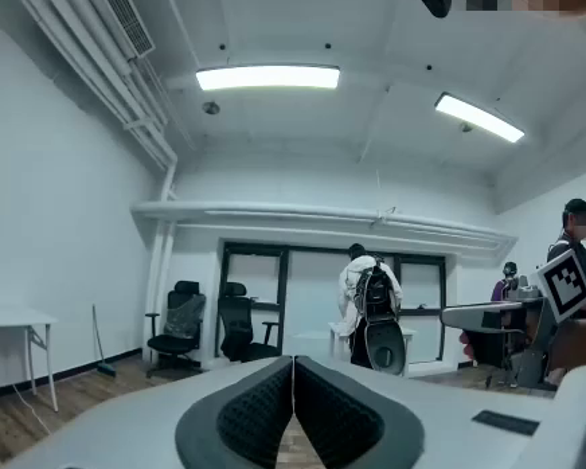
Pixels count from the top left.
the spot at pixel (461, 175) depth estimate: 3.10 metres.
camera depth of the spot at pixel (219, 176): 2.94 metres.
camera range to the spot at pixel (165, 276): 2.49 metres.
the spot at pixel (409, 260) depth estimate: 3.04 metres.
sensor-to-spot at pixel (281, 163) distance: 3.02 metres.
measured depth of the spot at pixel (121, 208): 2.20 metres.
